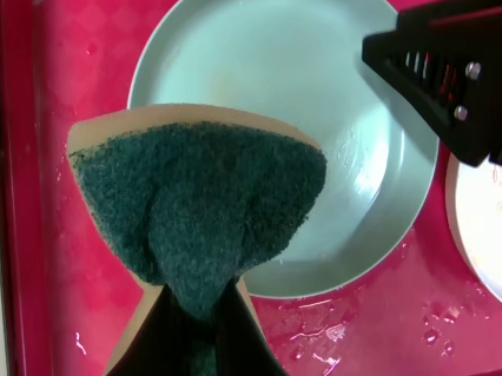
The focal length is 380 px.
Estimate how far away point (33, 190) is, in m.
0.20
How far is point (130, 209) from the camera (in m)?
0.08
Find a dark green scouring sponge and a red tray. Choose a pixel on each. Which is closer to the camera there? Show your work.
Dark green scouring sponge: pixel (199, 189), depth ≈ 7.6 cm
Red tray: pixel (415, 322), depth ≈ 25.6 cm
Depths: 7.6 < 25.6
Closer to the camera: dark green scouring sponge
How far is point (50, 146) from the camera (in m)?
0.20
